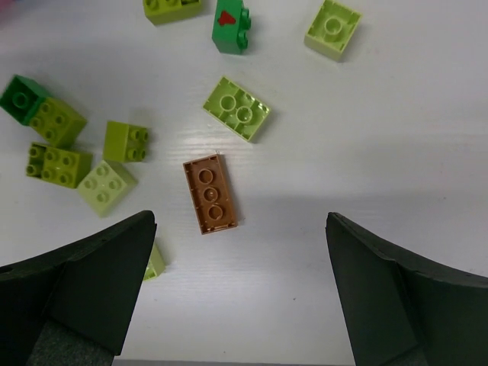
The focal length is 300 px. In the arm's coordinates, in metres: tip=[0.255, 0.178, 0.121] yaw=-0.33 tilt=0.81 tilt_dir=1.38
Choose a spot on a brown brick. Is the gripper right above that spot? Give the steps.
Brown brick: pixel (210, 194)
Where the gripper would land: (263, 193)
Error right in the image ~ -0.045 m
Error up in the image ~ -0.001 m
Image right, in the arm's axes = (cos(yaw), sin(yaw)) = (cos(-0.33), sin(-0.33)) = (0.946, -0.324)
Image up, in the arm's axes = (-sin(yaw), cos(yaw)) = (0.324, 0.946)
Move = error right * image right + error up * image up = -0.045 * (0.946, -0.324) + (-0.001) * (0.324, 0.946) = (-0.043, 0.014) m
Goal = tip + move = (0.255, 0.178) + (-0.043, 0.014) = (0.212, 0.192) m
Length of the move = sqrt((-0.043)**2 + 0.014**2) = 0.045 m
Lined up (within 0.02 m)? 0.045 >= 0.02, so no
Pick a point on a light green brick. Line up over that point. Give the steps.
Light green brick: pixel (237, 109)
Where the gripper would land: (263, 193)
Error right in the image ~ -0.018 m
Error up in the image ~ 0.069 m
Image right, in the arm's axes = (cos(yaw), sin(yaw)) = (cos(-0.33), sin(-0.33)) = (0.946, -0.324)
Image up, in the arm's axes = (-sin(yaw), cos(yaw)) = (0.324, 0.946)
Move = error right * image right + error up * image up = -0.018 * (0.946, -0.324) + 0.069 * (0.324, 0.946) = (0.005, 0.071) m
Goal = tip + move = (0.255, 0.178) + (0.005, 0.071) = (0.260, 0.249) m
Length of the move = sqrt(0.005**2 + 0.071**2) = 0.071 m
Already lined up (within 0.02 m)? 0.071 >= 0.02, so no
